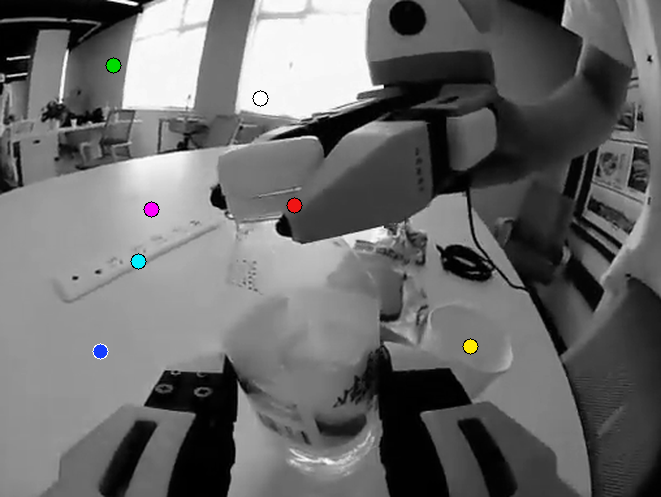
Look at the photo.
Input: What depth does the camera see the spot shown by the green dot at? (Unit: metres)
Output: I'd estimate 2.663 m.
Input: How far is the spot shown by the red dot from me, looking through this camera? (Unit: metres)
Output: Approximately 0.064 m.
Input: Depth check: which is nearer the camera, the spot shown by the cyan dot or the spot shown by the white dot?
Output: The spot shown by the cyan dot, it seems.
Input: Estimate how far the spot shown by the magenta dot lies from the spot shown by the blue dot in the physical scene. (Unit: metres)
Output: Estimated: 0.344 m.
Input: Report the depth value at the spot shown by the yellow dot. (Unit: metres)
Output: Estimated at 0.167 m.
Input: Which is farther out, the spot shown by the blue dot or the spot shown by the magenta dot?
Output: It's the spot shown by the magenta dot.
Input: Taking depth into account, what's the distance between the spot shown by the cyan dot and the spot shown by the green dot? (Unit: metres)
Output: ~5.004 m
